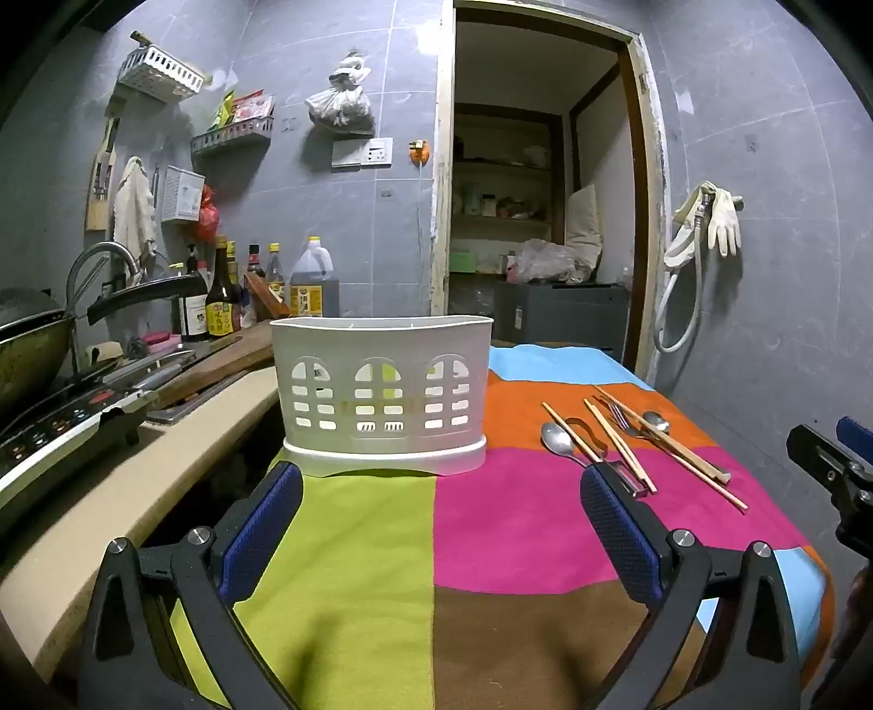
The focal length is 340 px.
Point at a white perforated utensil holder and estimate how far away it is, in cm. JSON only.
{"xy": [371, 392], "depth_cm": 25.0}
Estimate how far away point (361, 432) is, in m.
0.259
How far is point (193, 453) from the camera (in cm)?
26.0
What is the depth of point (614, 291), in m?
1.285
